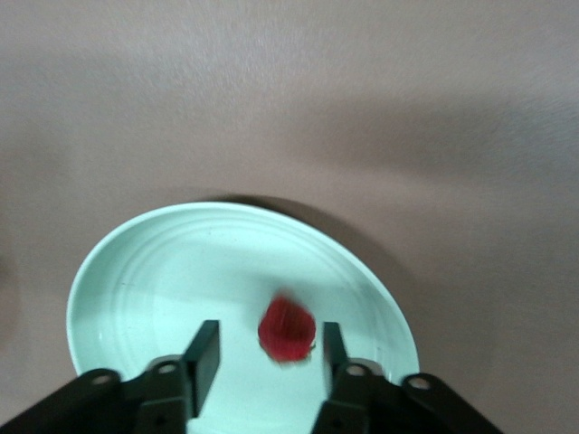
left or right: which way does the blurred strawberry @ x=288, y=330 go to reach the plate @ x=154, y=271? left
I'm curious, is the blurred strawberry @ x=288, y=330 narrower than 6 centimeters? yes
